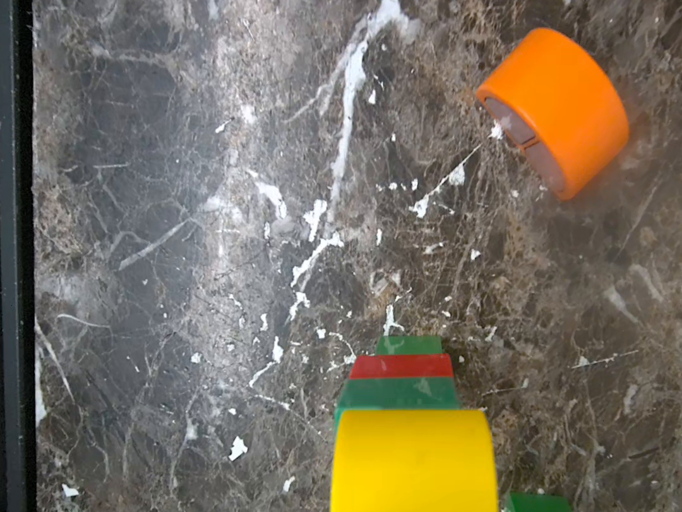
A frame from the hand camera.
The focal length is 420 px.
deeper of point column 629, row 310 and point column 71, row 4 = point column 71, row 4
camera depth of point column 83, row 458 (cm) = 26.0
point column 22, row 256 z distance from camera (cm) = 25.2
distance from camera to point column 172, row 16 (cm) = 22.2
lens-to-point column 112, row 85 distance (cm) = 23.1
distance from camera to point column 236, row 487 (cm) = 24.4
